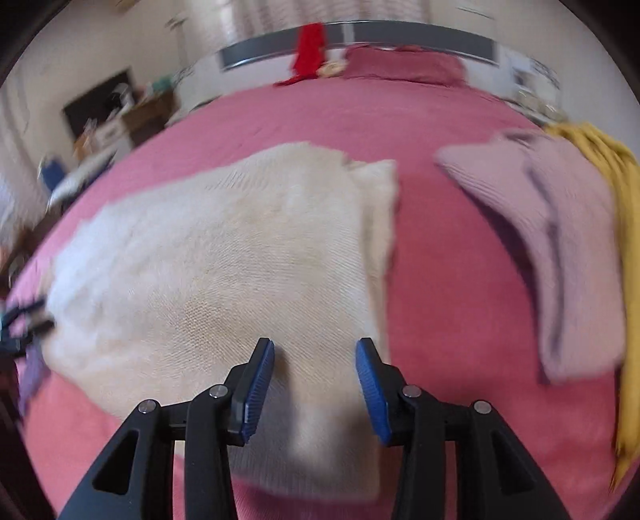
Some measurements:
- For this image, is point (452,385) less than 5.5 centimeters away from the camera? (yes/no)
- no
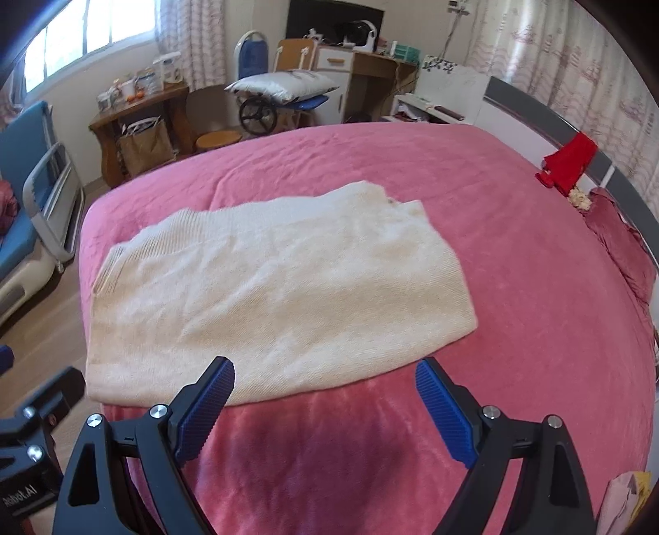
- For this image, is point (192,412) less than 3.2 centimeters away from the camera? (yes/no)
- no
